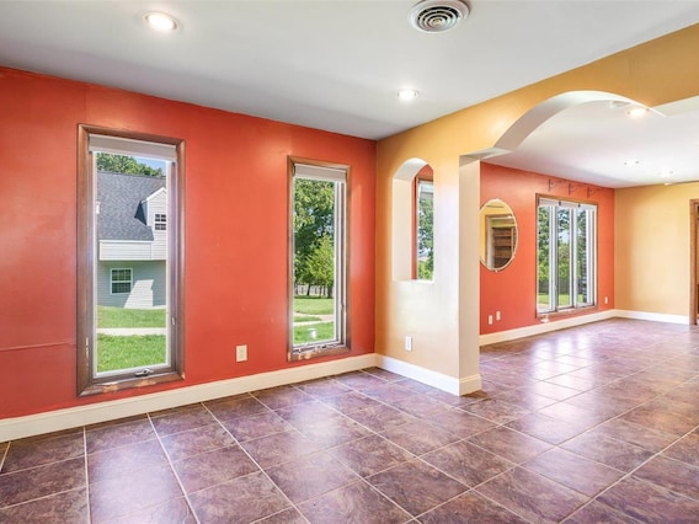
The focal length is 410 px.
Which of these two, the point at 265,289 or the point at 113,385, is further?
the point at 265,289

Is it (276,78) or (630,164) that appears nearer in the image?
(276,78)

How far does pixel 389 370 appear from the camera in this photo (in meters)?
4.27

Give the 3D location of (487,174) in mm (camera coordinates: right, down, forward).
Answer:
(1893, -1203, 5542)

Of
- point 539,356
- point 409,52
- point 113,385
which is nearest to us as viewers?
point 409,52

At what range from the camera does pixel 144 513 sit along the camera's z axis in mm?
1947

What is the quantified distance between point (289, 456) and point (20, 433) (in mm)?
1833

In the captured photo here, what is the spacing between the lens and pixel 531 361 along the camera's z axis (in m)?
4.64

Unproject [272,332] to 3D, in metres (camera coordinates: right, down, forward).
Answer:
(-0.71, 0.65, 3.79)

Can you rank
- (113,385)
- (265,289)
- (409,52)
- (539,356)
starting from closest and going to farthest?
(409,52), (113,385), (265,289), (539,356)

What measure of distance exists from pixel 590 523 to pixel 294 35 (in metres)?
2.85

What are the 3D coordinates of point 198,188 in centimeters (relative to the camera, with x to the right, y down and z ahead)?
(-124, -60, 340)

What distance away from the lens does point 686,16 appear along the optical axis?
2001 millimetres

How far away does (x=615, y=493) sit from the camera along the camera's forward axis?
206cm

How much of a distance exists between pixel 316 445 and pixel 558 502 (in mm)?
1388

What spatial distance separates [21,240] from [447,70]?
3.04 m

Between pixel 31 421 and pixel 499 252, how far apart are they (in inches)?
210

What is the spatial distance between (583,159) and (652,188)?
3246mm

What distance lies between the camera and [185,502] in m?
2.03

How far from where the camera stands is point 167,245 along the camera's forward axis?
11.1 feet

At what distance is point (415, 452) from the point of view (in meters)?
2.53

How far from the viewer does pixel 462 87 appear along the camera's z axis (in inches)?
117

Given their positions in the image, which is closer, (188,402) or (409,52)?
(409,52)
